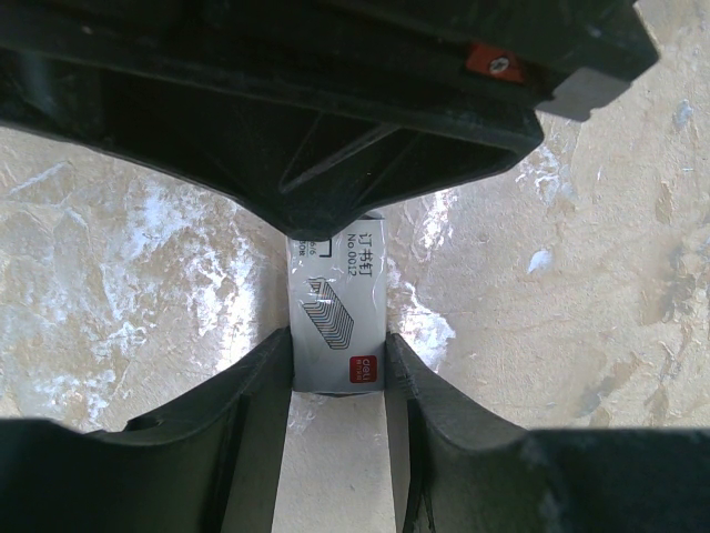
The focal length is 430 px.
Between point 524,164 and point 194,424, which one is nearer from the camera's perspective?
point 194,424

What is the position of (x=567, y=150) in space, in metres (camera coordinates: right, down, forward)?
(0.071, -0.041, 0.148)

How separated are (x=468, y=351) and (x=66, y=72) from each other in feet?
0.465

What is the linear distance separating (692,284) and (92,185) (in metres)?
0.215

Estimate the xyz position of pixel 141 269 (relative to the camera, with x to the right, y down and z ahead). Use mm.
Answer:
(-74, 0, 144)

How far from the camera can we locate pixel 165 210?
0.462 ft

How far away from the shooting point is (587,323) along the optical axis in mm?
160

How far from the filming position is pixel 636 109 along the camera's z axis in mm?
147

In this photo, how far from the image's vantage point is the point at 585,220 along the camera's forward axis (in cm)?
15.3

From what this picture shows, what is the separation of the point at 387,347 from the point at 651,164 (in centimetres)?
11.5

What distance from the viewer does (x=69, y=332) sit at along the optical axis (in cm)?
14.5

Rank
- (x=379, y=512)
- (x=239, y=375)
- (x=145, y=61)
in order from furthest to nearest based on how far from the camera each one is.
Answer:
(x=379, y=512) > (x=239, y=375) > (x=145, y=61)

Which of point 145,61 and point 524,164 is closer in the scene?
point 145,61

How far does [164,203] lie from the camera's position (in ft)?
0.461

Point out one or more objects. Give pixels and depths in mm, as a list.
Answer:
- white box (338, 322): 133 mm

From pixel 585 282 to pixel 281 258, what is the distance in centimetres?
11.0

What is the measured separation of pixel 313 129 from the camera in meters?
0.077

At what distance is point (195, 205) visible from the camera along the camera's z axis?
14.1cm
